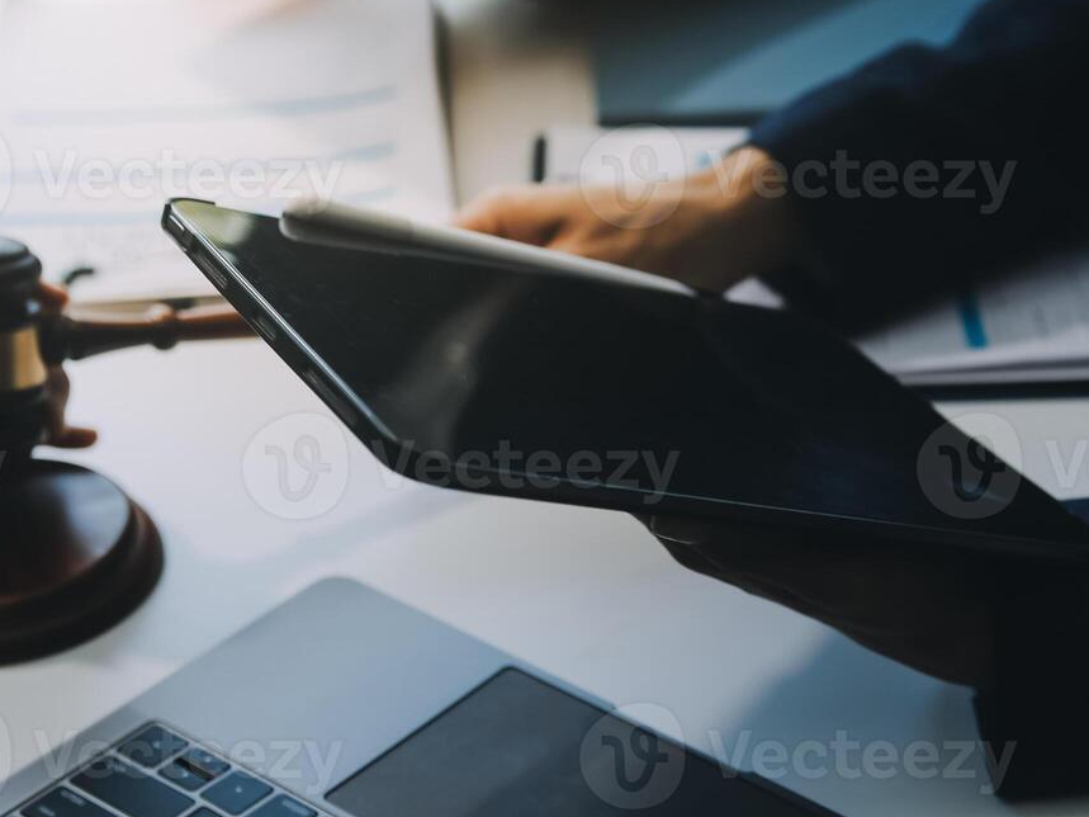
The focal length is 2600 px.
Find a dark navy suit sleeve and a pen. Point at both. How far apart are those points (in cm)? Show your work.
Dark navy suit sleeve: pixel (1056, 98), depth ~ 99.4 cm
Pen: pixel (455, 245), depth ~ 74.8 cm
Difference across the image ~ 22.0 cm
Depth difference = 99.4 - 74.8 = 24.6 cm
Straight-line distance = sqrt(difference across the image**2 + depth difference**2) = sqrt(22.0**2 + 24.6**2) = 33.0 cm
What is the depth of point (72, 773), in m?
0.732
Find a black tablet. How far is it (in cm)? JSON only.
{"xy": [618, 393], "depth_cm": 70.9}
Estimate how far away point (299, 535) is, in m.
0.849
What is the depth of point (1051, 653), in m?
0.752
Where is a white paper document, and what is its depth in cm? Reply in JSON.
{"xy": [1076, 286], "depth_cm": 97.1}
